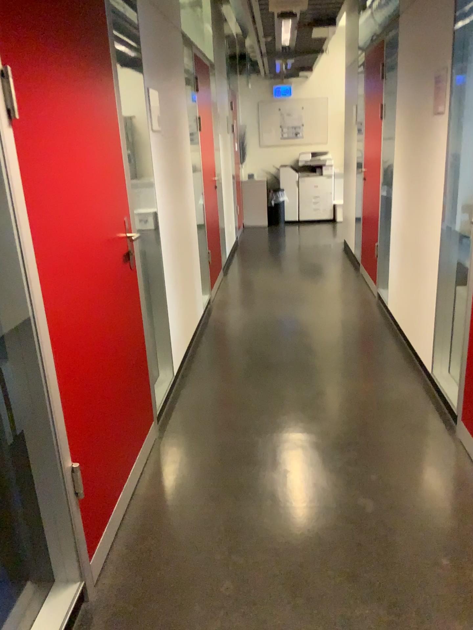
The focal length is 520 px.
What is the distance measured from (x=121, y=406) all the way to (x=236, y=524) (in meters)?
0.66

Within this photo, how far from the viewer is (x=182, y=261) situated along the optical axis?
11.5 feet

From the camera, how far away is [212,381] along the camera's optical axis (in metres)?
3.27

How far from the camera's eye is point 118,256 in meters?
2.18

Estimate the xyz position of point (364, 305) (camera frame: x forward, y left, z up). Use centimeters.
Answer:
(440, -108, 2)

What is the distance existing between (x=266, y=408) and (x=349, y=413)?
45 cm

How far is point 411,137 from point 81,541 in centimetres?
292

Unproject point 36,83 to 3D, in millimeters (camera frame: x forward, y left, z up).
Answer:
(1465, 555, 628)

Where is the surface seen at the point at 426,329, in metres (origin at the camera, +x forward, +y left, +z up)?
(2.98, -1.08, -0.12)

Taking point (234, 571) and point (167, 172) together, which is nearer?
point (234, 571)

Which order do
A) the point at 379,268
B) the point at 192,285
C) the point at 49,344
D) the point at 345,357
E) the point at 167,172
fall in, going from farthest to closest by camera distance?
the point at 379,268
the point at 192,285
the point at 345,357
the point at 167,172
the point at 49,344

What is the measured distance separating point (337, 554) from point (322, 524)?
159 millimetres

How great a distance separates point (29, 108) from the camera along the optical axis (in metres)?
1.42

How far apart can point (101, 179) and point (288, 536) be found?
1.52 m

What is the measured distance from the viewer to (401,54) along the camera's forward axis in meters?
3.48

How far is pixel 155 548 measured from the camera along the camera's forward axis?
194cm

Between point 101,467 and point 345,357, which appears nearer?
point 101,467

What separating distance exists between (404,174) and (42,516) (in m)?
3.02

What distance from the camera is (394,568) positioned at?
1787 millimetres

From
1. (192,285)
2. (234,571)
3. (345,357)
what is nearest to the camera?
(234,571)

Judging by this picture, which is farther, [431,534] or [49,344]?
[431,534]

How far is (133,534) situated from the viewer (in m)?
2.01

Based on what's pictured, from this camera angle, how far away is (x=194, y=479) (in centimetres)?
232
